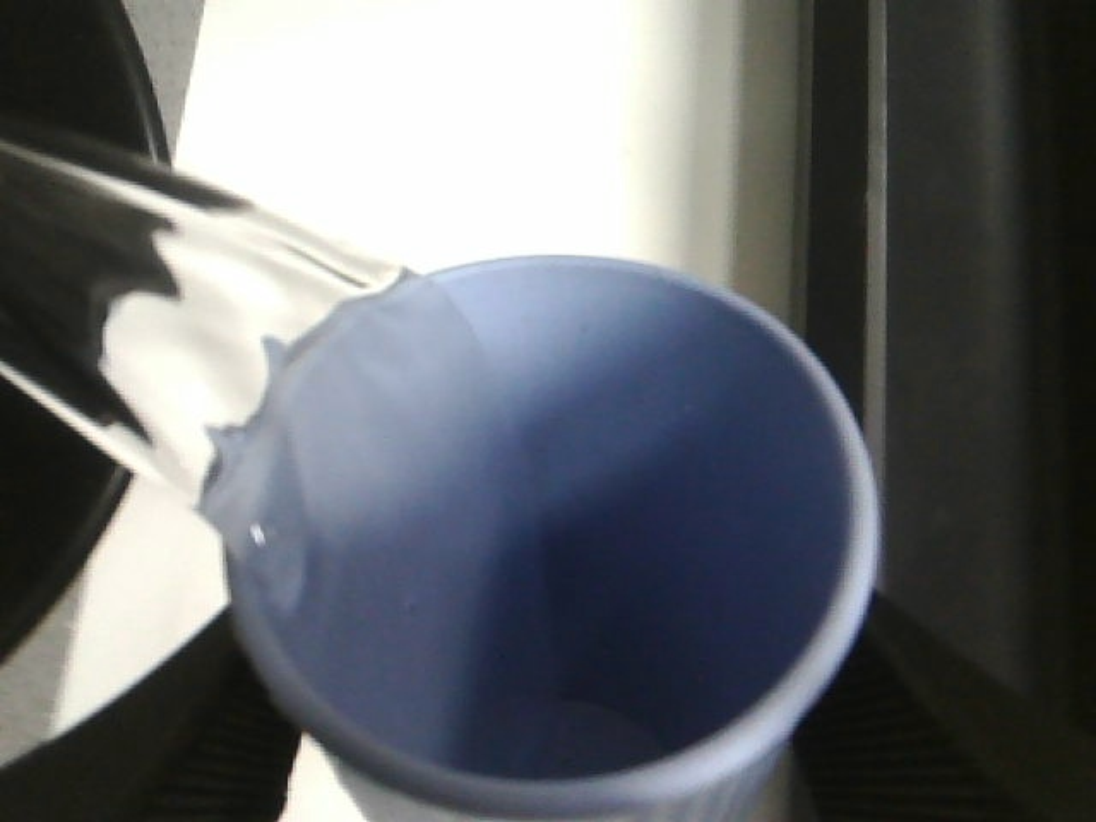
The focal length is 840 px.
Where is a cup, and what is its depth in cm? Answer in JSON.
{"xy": [565, 595], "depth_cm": 14.5}
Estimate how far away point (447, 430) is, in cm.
12.1
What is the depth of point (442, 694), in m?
0.130
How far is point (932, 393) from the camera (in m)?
0.321
